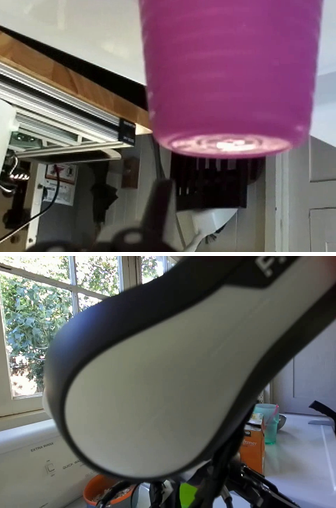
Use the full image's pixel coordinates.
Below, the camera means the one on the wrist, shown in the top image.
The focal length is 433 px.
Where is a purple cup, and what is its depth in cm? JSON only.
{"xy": [231, 44], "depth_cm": 12.8}
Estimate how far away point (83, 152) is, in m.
0.770
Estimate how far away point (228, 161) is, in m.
1.584
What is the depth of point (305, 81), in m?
0.136
